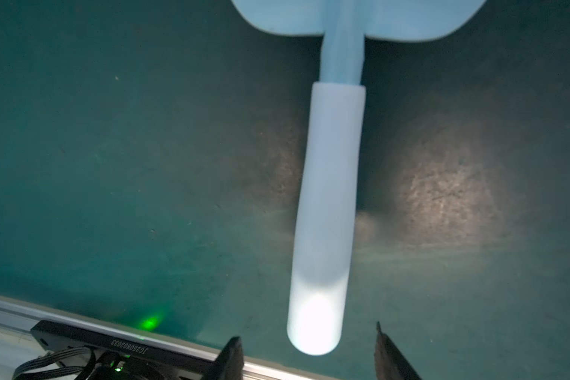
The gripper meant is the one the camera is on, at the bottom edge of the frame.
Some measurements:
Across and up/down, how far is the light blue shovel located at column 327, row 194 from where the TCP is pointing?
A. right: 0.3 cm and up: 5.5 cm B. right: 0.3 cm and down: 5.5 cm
A
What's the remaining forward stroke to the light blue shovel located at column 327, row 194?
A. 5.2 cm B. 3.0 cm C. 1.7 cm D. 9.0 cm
C
